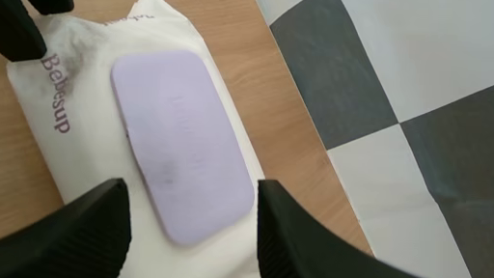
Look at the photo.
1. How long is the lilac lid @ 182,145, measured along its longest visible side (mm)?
About 108 millimetres, I think.
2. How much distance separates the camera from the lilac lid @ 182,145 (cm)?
Approximately 20.9 centimetres.
